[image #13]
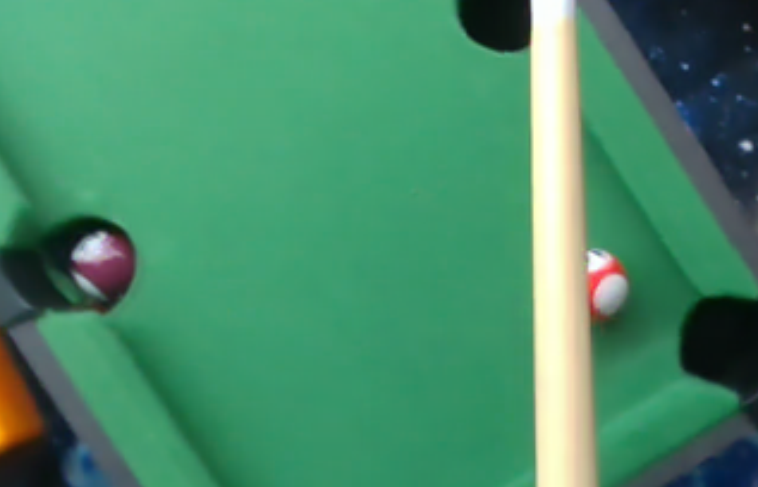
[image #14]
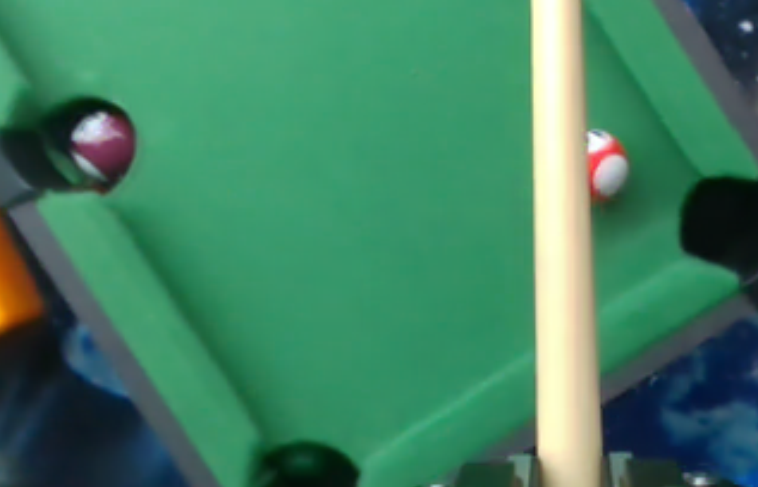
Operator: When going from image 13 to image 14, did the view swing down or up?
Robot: down
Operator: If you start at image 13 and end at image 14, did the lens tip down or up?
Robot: down
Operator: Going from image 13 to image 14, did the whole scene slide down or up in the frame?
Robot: up
